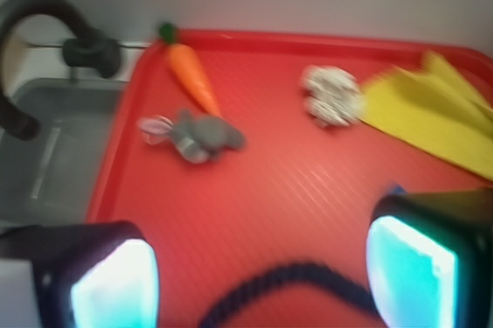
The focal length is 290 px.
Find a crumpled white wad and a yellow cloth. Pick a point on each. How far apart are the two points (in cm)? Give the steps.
Crumpled white wad: at (331, 95), depth: about 28.5 cm
Yellow cloth: at (453, 129), depth: about 28.1 cm
Gap across the image: about 12.9 cm
Depth gap = 28.5 - 28.1 = 0.4 cm
Total distance = sqrt(gap across the image^2 + depth gap^2) = sqrt(12.9^2 + 0.4^2) = 12.9 cm
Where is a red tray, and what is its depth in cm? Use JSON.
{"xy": [287, 198], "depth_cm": 26.2}
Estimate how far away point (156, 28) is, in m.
0.33
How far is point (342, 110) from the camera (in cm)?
28.2
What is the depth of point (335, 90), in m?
0.28
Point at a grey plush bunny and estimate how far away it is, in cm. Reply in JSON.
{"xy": [201, 137], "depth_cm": 24.6}
